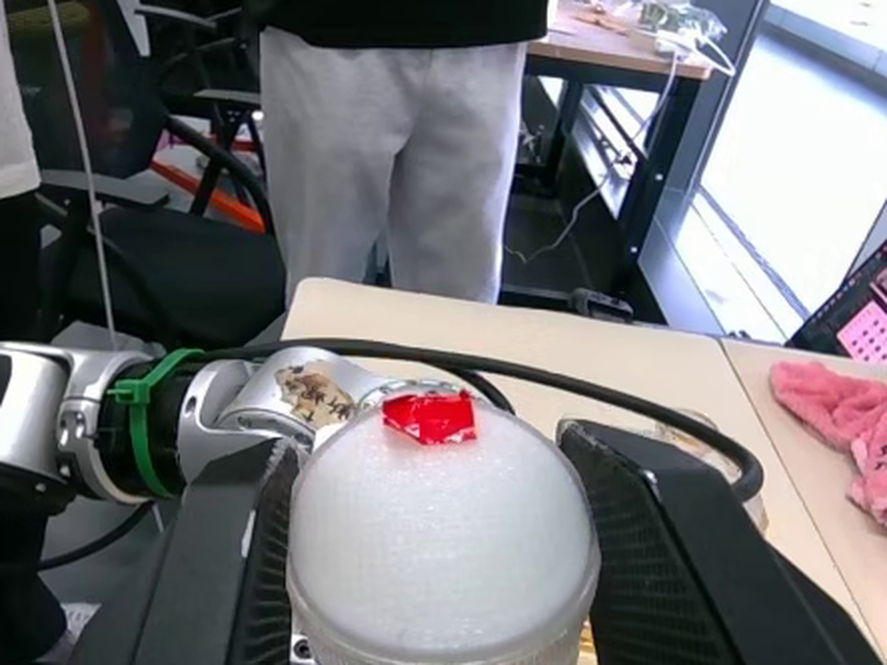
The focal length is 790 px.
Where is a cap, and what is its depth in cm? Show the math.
Location: (440, 562)
Edge pixels: (289, 554), (595, 580)
Span in pixels = sqrt((595 - 289)^2 + (580 - 554)^2) = 307 px
True span: about 3.3 cm
Depth = focal length * true span / span in pixels = 790 * 3.3 / 307 = 8.5 cm
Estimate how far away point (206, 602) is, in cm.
6.6
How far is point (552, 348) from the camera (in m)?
0.682
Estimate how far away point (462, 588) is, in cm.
8.0
